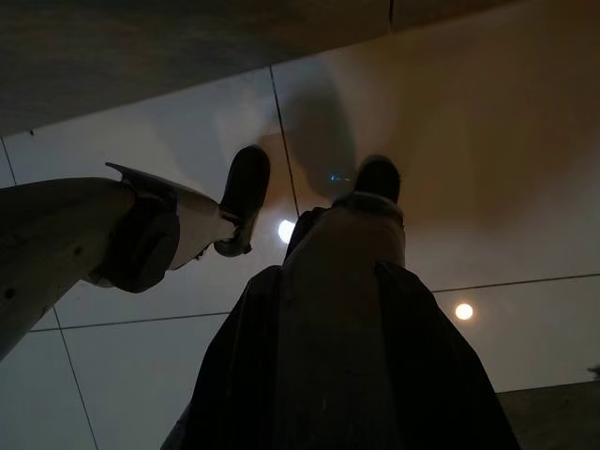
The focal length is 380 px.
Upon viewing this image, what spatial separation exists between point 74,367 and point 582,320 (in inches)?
36.88

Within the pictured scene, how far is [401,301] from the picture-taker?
0.094 meters

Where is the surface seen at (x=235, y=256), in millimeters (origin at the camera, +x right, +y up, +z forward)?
(-103, -62, 610)

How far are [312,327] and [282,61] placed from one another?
0.534 m

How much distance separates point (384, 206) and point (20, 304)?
0.728ft

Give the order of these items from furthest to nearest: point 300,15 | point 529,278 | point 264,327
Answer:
point 529,278 > point 300,15 > point 264,327

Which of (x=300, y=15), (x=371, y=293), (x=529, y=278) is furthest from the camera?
(x=529, y=278)

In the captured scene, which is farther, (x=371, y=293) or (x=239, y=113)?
(x=239, y=113)

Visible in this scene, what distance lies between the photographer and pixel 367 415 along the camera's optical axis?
0.244 feet

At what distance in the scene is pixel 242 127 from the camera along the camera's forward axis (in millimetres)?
605

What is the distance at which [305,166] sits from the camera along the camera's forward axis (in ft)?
1.964

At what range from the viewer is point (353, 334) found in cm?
9.2

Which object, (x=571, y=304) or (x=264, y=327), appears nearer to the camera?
(x=264, y=327)

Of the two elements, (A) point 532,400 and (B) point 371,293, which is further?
(A) point 532,400

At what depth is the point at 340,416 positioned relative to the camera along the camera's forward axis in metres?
0.075

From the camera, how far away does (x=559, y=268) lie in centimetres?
55.6

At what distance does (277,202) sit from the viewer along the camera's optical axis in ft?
2.044

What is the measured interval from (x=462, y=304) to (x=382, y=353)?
1.937ft

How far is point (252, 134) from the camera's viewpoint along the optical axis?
60.7 cm

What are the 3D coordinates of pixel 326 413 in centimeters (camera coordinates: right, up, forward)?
(0.5, -3.9, 7.6)

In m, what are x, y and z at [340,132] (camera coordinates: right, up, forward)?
(0.062, 0.129, 0.577)

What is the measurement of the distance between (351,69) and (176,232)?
0.371 meters

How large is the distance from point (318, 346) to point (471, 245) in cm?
54.9
